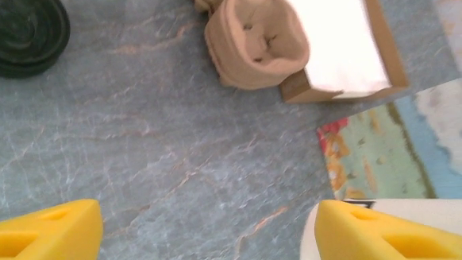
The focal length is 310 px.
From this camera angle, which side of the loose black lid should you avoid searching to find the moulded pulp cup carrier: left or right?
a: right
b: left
b
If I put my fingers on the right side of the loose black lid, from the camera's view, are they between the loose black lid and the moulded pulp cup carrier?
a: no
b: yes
b
